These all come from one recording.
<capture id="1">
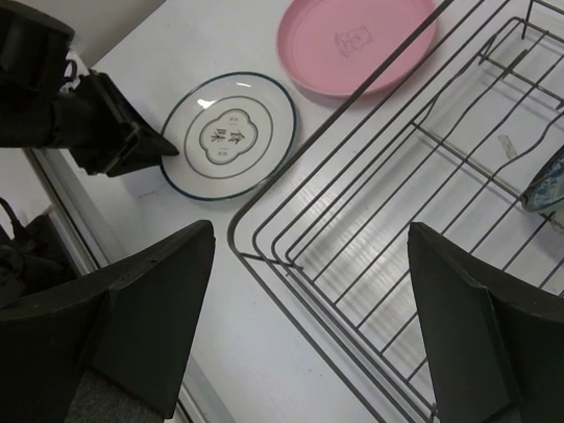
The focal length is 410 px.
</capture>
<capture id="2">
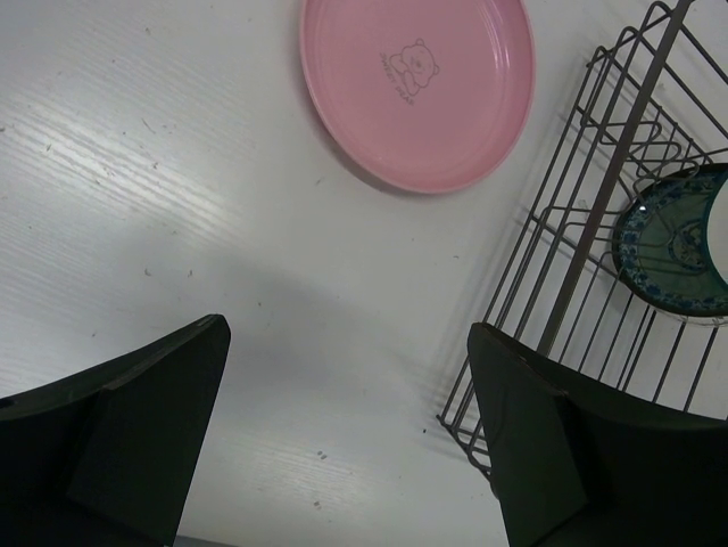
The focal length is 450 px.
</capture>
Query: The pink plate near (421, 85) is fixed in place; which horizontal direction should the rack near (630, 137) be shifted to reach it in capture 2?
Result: left
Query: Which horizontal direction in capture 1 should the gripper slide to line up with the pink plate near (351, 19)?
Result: right
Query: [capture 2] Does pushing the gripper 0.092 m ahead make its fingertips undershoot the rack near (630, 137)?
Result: yes
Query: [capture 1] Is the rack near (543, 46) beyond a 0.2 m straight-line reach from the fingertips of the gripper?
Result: yes
